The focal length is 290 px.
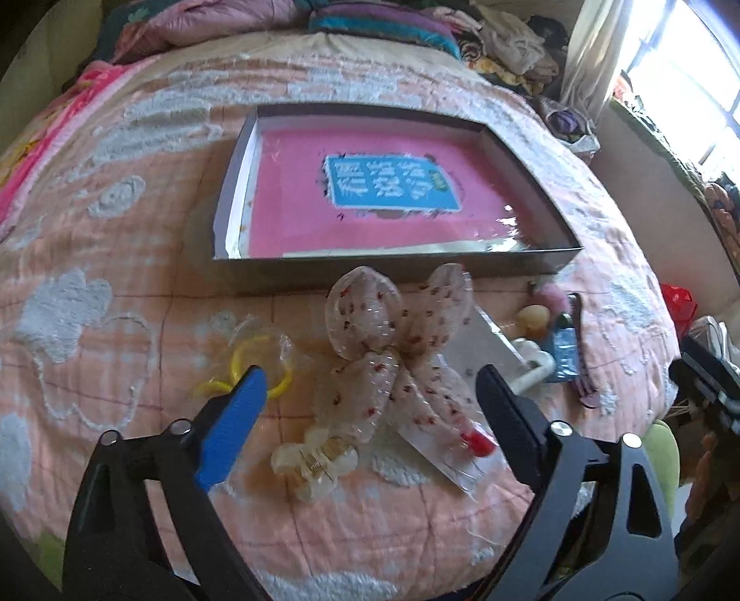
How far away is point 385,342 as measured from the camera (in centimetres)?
15.0

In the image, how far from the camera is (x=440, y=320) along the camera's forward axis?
0.500 feet

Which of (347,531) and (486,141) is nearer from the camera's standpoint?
(347,531)

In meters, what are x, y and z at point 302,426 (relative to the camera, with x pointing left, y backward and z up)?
(0.038, -0.145, -0.074)

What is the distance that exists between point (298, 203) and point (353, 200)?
0.05 metres

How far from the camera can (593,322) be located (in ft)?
0.74

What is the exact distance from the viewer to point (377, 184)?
0.817ft

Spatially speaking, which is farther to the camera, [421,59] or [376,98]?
[421,59]

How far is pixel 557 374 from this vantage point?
0.17m

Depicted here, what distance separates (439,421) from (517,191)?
0.28m

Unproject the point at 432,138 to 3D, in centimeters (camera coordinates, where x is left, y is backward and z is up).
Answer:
(-8.2, -32.1, 20.0)

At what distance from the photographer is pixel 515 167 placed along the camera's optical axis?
286mm

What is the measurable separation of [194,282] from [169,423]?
0.10m

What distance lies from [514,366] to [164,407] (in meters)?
0.22

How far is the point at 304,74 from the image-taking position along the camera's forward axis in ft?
1.31

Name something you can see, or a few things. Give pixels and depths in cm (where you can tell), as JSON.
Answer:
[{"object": "box", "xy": [231, 194], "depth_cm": 18.6}, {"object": "clear bag", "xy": [275, 348]}, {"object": "blue label", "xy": [393, 185], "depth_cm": 25.2}, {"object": "red bead", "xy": [477, 444], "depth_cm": 14.3}, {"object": "dotted fabric bow", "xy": [393, 338], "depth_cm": 15.2}, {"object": "bedspread", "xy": [116, 287]}]

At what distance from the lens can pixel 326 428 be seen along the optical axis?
0.13 m

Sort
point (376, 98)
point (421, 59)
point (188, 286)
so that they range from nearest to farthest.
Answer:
point (188, 286) → point (376, 98) → point (421, 59)
